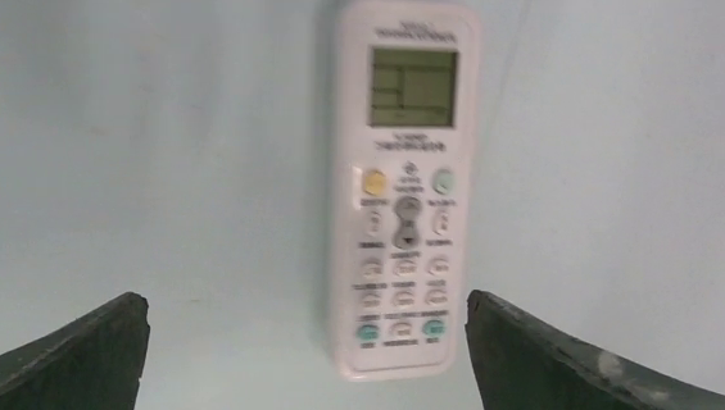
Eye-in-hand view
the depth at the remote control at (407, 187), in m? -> The camera is 0.19 meters from the remote control at (407, 187).
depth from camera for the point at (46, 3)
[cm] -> It's roughly 17 centimeters from the lens.
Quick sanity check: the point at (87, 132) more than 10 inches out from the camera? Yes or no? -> No
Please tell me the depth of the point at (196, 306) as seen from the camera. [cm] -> Roughly 20 centimeters.
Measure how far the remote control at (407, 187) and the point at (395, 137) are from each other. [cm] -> 2 centimeters or so.
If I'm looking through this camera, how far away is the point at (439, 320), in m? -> I'd estimate 0.20 meters.
